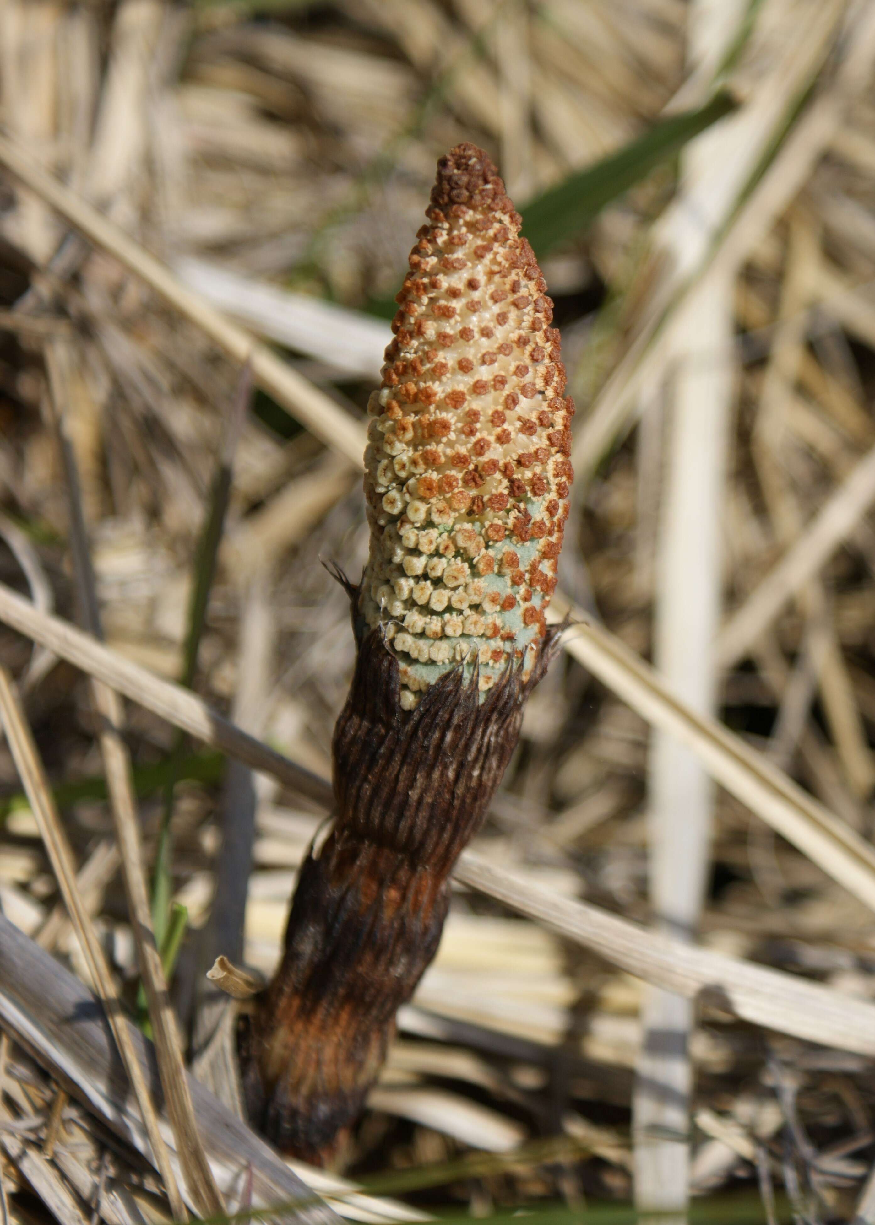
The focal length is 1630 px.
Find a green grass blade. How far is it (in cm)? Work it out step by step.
Position in the image: (613, 176)
Edges: (527, 238), (730, 96)
Size in pixels = sqrt((730 - 527)^2 + (238 - 96)^2) = 248 px
Real size ≈ 2.7 cm
Depth = focal length * real size / size in pixels = 1630 * 2.7 / 248 = 17.7 cm
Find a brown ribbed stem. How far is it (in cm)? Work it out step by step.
Position in the image: (375, 891)
Edges: (283, 1148), (456, 670)
Size in pixels = sqrt((456 - 283)^2 + (1148 - 670)^2) = 508 px
Real size ≈ 3.9 cm
Depth = focal length * real size / size in pixels = 1630 * 3.9 / 508 = 12.5 cm
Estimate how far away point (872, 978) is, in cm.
17.9
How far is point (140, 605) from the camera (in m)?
0.208
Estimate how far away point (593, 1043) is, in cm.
16.9
